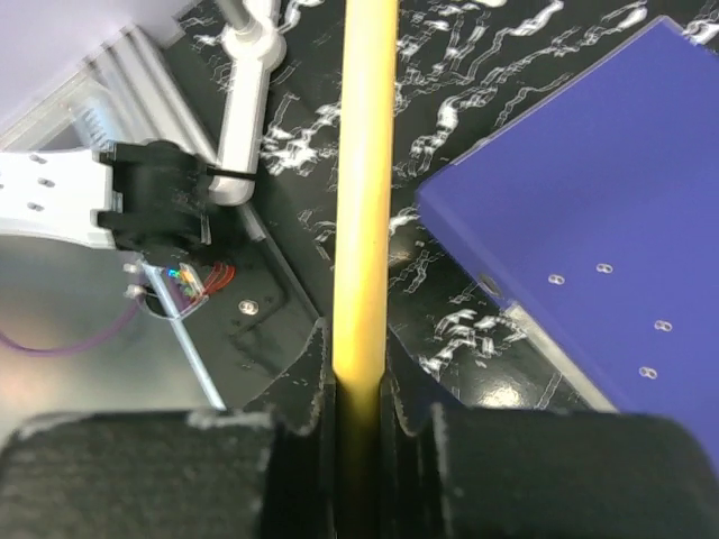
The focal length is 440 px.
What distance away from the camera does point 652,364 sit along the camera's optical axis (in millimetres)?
289

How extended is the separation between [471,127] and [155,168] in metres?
0.282

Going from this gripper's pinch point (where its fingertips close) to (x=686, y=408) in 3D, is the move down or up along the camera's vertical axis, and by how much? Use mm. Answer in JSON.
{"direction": "down", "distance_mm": 67}

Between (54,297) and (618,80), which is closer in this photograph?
(618,80)

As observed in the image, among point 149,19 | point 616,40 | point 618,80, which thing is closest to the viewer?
point 618,80

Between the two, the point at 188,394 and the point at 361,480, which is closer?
the point at 361,480

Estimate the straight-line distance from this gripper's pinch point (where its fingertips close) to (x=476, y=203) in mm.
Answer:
215

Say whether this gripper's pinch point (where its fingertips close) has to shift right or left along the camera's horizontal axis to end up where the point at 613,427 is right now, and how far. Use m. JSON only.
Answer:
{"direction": "right", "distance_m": 0.020}

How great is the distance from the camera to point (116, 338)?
0.467 metres

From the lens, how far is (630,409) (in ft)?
0.926

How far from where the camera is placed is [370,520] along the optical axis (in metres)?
0.093

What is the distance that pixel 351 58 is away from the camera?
0.314ft

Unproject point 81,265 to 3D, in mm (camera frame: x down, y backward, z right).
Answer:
(-10, -495, -321)

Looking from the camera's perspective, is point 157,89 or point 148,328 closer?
point 148,328

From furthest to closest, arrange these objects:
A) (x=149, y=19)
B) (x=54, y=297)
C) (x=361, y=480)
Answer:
(x=149, y=19) > (x=54, y=297) > (x=361, y=480)

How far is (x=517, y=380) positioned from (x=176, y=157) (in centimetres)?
32.9

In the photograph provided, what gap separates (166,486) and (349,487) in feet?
0.231

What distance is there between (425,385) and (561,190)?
0.288 m

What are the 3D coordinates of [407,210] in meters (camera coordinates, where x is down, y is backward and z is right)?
(-0.061, -0.421, 0.041)

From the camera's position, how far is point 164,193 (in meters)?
0.326

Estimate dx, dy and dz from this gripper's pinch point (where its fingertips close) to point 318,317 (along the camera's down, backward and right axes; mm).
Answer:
(21, -270, -41)

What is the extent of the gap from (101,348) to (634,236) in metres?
0.512

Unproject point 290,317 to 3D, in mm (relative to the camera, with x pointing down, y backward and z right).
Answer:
(41, -425, -71)

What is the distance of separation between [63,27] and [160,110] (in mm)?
141

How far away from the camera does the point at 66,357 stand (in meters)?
0.477

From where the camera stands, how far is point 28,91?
53.2 cm

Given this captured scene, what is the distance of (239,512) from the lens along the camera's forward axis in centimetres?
3.5
